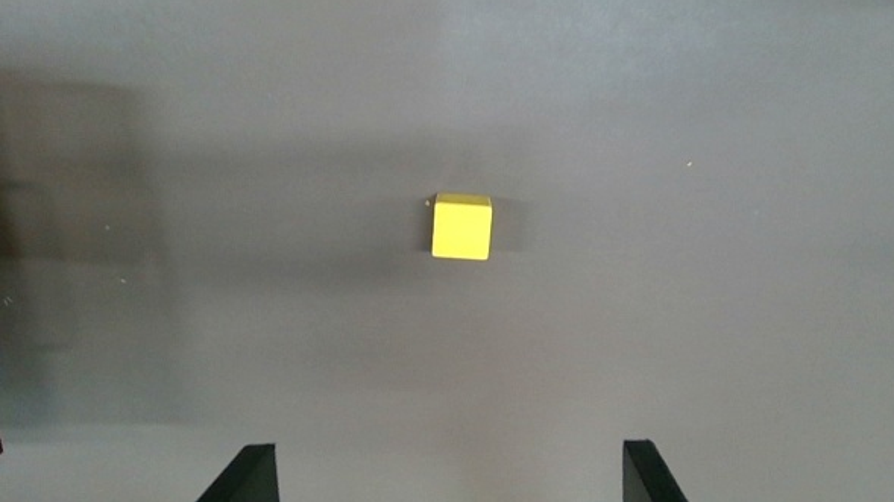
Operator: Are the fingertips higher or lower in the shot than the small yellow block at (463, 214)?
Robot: lower
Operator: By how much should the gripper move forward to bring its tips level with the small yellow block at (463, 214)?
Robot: ~35.0 cm
